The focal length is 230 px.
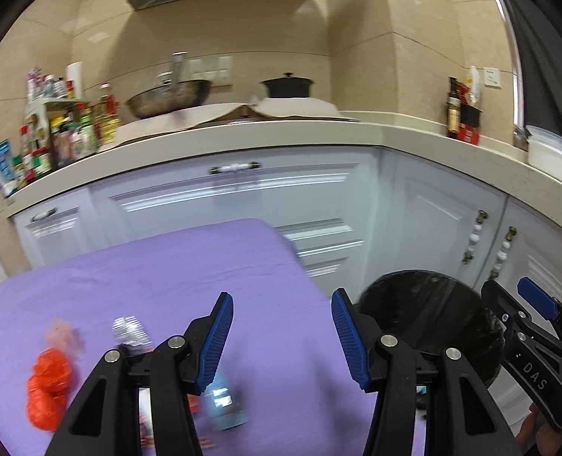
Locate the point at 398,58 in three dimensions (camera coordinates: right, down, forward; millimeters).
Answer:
(385, -571, 536)

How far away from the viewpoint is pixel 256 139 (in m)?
0.492

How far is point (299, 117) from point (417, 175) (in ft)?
1.074

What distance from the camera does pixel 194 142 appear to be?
1.501 feet

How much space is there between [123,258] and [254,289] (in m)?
0.241

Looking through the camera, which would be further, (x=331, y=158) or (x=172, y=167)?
(x=331, y=158)

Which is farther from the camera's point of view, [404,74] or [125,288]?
[404,74]

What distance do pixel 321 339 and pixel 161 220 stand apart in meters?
0.494

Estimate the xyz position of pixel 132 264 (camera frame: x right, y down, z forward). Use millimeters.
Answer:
(-231, 54, 302)

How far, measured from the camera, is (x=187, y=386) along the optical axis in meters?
0.057

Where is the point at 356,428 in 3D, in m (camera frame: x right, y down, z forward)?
(0.055, 0.143, 0.112)

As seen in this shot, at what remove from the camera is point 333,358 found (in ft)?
0.566

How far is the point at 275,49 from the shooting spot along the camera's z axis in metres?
0.849

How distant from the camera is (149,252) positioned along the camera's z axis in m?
0.330

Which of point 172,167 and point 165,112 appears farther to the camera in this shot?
point 165,112

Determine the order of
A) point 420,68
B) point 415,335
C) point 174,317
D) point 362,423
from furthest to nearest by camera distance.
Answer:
point 420,68, point 415,335, point 174,317, point 362,423

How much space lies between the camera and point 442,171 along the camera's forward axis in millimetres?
405

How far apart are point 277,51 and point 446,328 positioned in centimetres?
120.7

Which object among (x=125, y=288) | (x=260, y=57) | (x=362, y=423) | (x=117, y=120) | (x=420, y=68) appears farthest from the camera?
(x=260, y=57)

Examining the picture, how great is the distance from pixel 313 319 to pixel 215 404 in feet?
0.411

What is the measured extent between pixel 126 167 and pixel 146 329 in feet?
1.325

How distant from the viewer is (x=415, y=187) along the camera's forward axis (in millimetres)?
508

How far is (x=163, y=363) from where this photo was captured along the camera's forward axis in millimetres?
60
